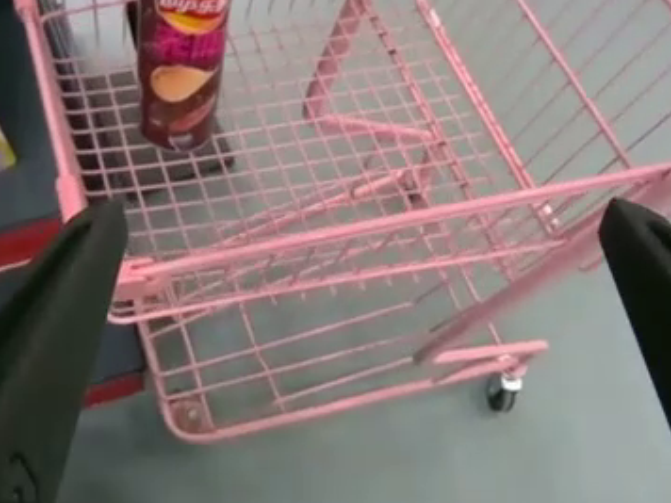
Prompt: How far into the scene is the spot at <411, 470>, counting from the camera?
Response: 102.3 cm

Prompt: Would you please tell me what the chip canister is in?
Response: The pink wire cart

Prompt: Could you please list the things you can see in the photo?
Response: There is a pink wire shopping cart, a tall chip canister, a dark item with red edges at the left, and black gripper fingers at the sides.

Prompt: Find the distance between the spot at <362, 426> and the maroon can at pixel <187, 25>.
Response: 78.2 cm

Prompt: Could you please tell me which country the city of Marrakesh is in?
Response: Marrakesh is in Morocco.

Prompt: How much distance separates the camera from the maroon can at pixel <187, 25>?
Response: 40.6 cm

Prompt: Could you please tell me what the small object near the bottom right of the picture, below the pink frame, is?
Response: A caster wheel

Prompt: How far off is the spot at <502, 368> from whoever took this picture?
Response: 103.2 cm

